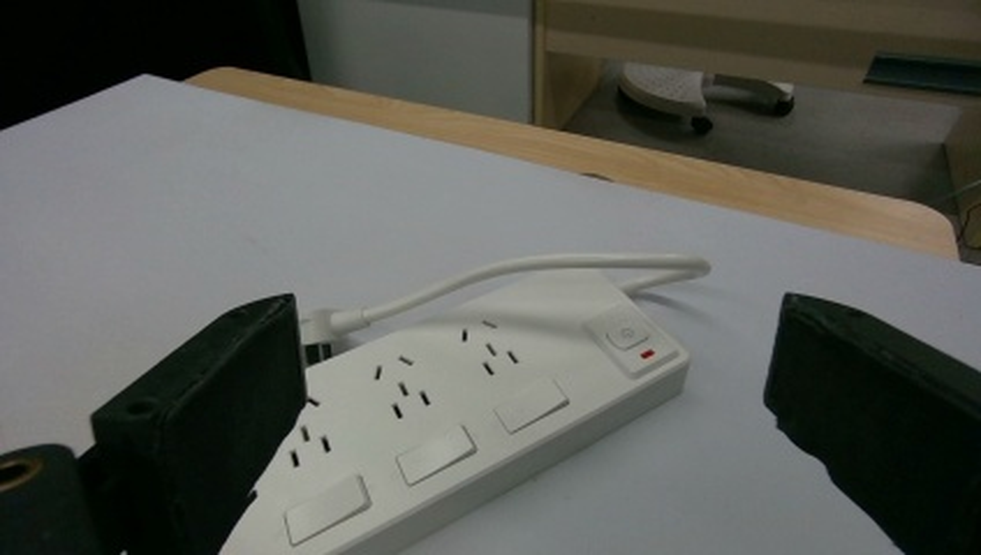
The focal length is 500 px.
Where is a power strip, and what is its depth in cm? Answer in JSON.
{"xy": [468, 398], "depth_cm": 21.4}
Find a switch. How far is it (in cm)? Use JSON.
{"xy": [447, 447], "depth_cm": 19.6}
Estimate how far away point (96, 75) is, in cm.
101.0
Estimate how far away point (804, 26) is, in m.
1.10
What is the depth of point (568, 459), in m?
0.22
